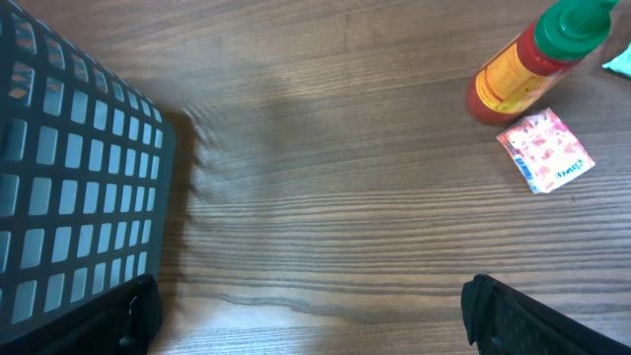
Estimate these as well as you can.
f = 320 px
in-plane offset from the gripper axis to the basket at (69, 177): Left 195 millimetres, down 38 millimetres.
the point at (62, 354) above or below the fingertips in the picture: Below.
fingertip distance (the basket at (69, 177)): 251 millimetres.
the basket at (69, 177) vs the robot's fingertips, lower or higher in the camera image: Higher.
